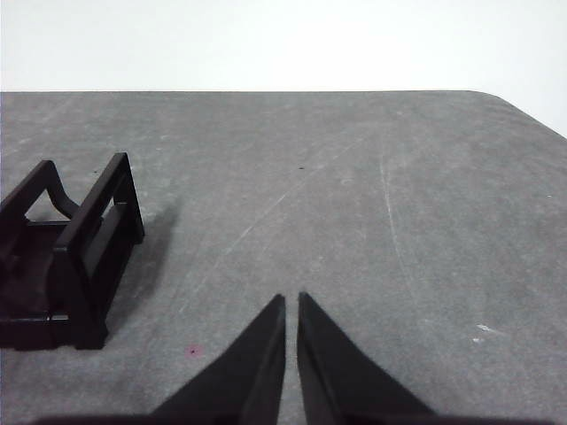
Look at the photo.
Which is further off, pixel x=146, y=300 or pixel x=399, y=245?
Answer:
Looks like pixel x=399, y=245.
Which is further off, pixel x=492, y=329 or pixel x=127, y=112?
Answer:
Looks like pixel x=127, y=112.
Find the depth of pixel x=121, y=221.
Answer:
Depth: 29.6 cm.
